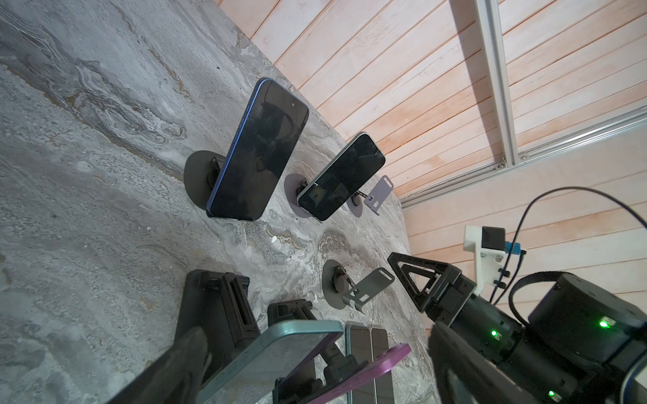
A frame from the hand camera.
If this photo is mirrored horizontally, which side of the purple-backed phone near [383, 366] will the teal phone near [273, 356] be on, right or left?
right
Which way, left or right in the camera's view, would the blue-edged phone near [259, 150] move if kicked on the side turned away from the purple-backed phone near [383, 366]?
right
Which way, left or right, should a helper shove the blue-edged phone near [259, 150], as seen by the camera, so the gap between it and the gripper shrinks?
right
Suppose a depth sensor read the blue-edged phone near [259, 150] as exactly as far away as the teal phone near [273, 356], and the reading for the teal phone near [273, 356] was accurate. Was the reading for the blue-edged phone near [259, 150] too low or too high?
too low
